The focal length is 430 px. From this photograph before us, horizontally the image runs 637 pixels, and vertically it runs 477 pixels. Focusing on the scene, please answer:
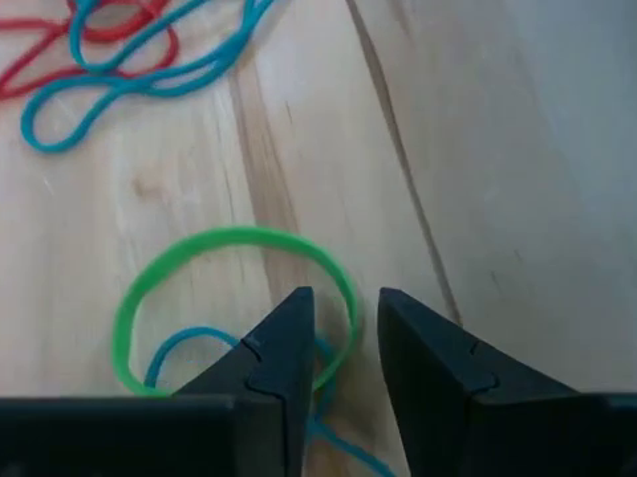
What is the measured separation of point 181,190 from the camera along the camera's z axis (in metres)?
0.13

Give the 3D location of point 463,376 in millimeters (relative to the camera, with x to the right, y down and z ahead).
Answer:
(22, 21, 65)

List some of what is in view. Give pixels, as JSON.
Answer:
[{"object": "green band", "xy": [177, 270]}]

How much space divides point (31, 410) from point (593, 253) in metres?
0.12

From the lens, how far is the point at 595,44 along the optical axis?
0.12 meters

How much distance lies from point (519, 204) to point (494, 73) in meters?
0.04

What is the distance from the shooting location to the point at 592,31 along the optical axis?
120 millimetres

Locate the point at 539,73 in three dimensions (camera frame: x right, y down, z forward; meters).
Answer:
(0.061, -0.046, 0.120)

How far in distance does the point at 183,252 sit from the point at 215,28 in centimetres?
7.8

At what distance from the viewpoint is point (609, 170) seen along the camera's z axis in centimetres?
10.9

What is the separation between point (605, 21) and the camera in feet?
0.39

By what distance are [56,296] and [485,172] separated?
12.9cm

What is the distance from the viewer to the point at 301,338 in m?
0.08

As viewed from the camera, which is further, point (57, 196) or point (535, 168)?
point (57, 196)

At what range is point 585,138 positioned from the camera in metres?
0.11

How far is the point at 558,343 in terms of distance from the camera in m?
0.10
